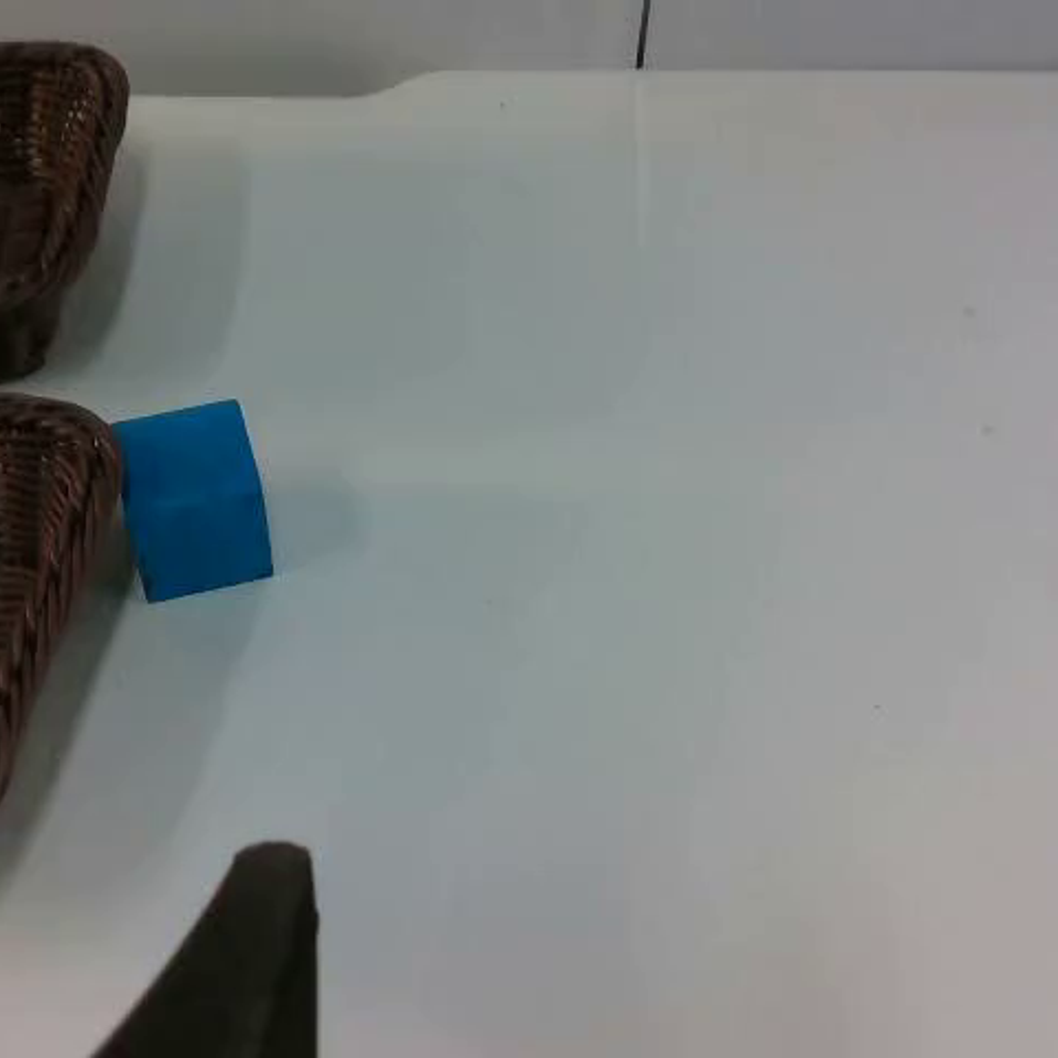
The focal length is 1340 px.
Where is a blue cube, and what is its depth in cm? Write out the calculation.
Location: (195, 499)
Edges: (175, 410), (210, 589)
Apparent size = sqrt((210 - 175)**2 + (589 - 410)**2) = 182 px
True size ~ 6.8 cm
Distance = focal length * true size / apparent size = 1340 * 6.8 / 182 = 50.1 cm
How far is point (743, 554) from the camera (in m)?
0.506
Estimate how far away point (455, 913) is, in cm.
41.7
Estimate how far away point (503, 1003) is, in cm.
39.8
